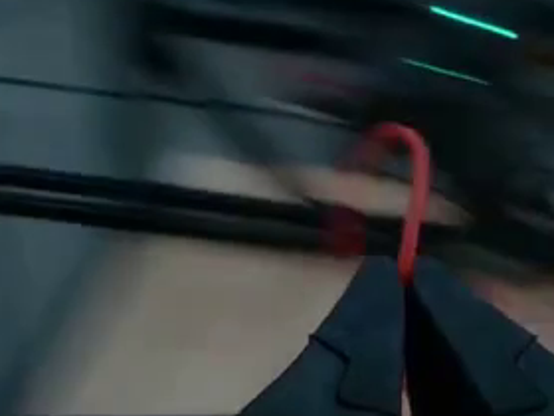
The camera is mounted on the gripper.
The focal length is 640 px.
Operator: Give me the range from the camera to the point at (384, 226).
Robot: 74.0 centimeters
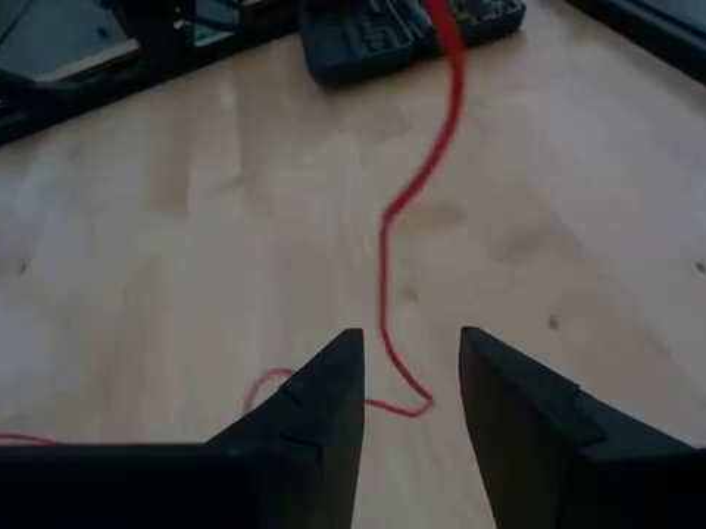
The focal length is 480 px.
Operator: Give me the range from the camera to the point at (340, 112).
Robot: 38.0 centimeters
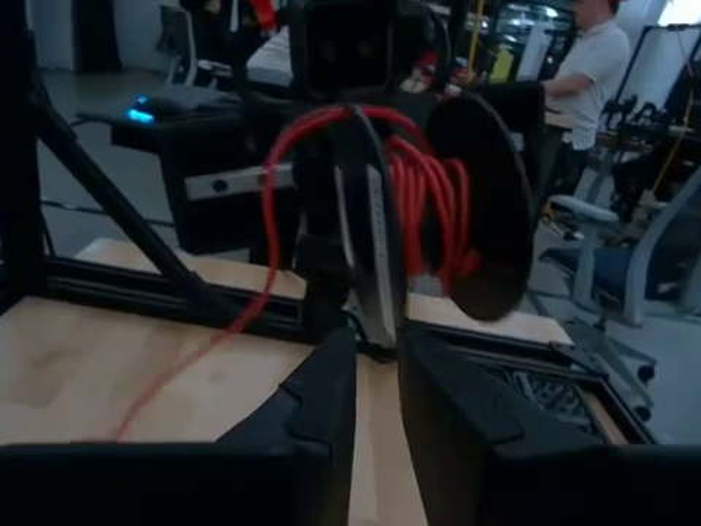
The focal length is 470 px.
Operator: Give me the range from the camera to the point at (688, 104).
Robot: 358.6 centimeters
